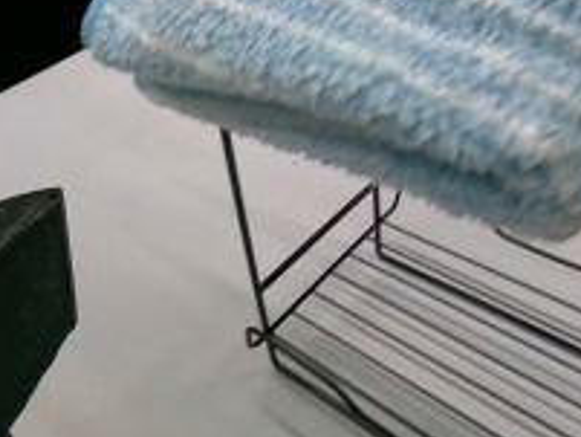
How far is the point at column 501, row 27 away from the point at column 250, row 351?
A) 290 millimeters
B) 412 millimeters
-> A)
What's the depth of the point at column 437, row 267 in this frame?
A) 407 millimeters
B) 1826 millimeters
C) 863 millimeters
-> A)
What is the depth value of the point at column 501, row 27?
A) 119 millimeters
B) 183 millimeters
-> A)
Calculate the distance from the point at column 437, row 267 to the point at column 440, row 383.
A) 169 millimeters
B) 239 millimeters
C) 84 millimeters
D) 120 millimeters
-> C)
